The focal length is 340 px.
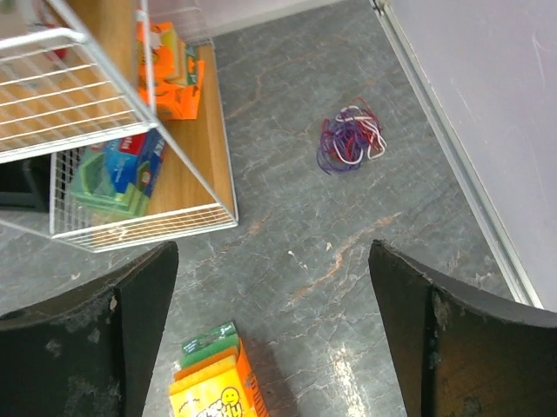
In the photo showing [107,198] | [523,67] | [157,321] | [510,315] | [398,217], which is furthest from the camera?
[398,217]

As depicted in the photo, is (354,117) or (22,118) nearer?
(22,118)

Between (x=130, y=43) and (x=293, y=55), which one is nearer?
(x=130, y=43)

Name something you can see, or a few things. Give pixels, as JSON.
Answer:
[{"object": "cables", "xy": [351, 139]}]

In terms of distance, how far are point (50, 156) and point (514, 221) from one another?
58.8cm

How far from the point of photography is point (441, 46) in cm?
44.7

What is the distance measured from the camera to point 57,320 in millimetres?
71

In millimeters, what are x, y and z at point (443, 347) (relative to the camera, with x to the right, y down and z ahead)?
(42, 35, 86)

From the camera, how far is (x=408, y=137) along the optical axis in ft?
1.51

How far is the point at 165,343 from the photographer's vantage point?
40.4 centimetres

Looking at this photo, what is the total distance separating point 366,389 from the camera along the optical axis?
0.37 meters

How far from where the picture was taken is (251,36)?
539 mm

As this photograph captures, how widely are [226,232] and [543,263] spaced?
0.37 m

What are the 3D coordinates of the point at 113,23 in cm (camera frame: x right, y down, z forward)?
(-11.2, -12.8, 23.1)

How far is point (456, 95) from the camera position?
1.450 feet

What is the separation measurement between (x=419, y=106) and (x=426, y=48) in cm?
8.7

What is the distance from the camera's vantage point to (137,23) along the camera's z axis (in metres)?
0.24

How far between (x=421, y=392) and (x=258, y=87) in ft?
1.56
